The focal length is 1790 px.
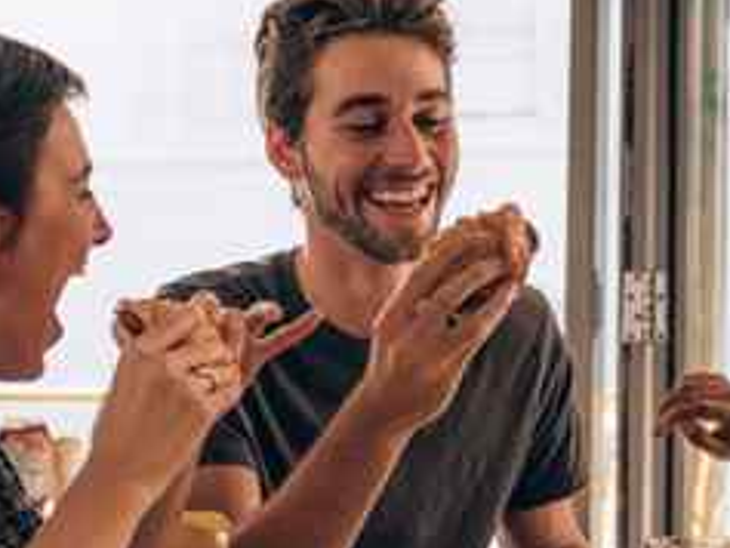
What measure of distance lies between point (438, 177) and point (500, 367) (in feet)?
0.89

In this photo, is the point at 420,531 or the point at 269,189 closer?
the point at 420,531

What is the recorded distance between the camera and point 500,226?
1885mm

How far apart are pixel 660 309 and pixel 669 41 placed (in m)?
0.47

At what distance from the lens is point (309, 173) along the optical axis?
7.69 feet

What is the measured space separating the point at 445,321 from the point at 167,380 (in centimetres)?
53

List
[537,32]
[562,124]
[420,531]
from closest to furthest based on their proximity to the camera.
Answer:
[420,531], [562,124], [537,32]

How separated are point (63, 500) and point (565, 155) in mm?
2389

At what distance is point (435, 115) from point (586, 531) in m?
1.40

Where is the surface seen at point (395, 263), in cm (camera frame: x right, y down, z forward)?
(4, -1, 234)

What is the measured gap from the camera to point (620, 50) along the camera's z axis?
10.9 ft

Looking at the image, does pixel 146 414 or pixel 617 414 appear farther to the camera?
pixel 617 414

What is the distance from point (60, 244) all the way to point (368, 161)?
800 millimetres

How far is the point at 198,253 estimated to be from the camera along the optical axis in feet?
16.5

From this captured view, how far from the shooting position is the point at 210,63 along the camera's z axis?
512 centimetres

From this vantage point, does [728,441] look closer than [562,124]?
Yes

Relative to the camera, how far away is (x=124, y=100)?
16.8ft

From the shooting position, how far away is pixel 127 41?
16.8ft

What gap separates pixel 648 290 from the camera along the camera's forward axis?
3.17 metres

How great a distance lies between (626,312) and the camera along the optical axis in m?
3.17

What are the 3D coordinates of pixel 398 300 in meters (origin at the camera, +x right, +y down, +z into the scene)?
(0.04, 0.03, 1.88)

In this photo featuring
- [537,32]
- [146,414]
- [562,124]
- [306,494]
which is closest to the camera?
[146,414]

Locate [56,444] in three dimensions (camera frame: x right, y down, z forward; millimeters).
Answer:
(-670, 372, 3869)
